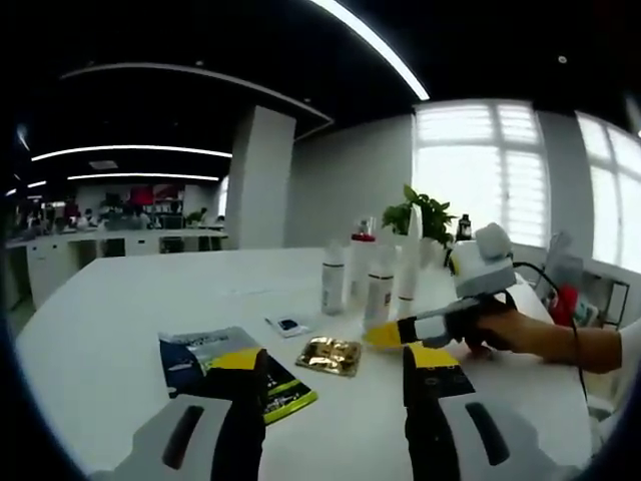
By my estimate, the gold sachet seen at (x=330, y=355) is 0.22 m from the camera.
The spot at pixel (x=188, y=146) appears at a camera distance of 3.27 m.
The picture puts the spot at pixel (x=266, y=108) at a depth of 2.36 m.
Measured from the camera, the spot at pixel (x=400, y=166) is 2.37 m away.
Seen from the camera, the spot at pixel (x=493, y=178) lies at a depth of 1.65 m.
In camera coordinates, the spot at pixel (x=155, y=182) has a depth of 3.59 m.
The spot at pixel (x=406, y=123) lies at roughly 2.24 m from the camera.
The spot at pixel (x=435, y=147) has a depth from the camera of 2.05 m.
